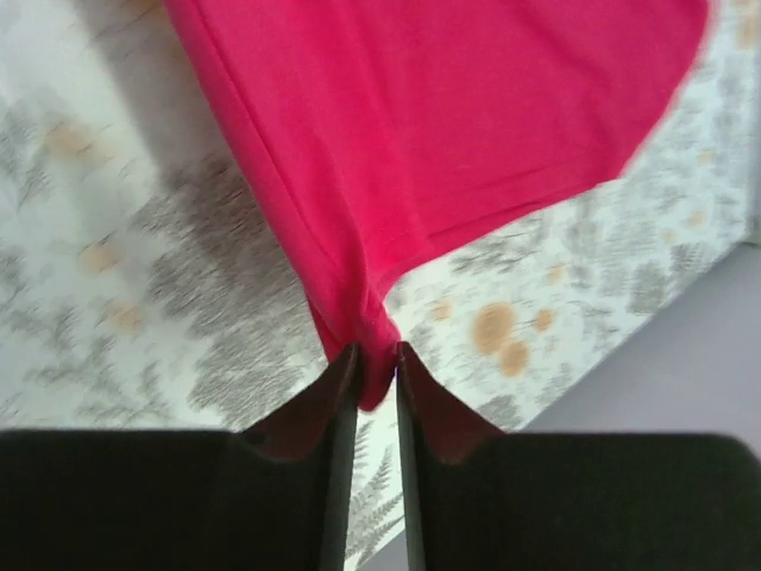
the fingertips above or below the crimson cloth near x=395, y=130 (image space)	below
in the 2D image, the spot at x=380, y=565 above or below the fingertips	below
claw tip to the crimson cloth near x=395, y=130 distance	0.142m
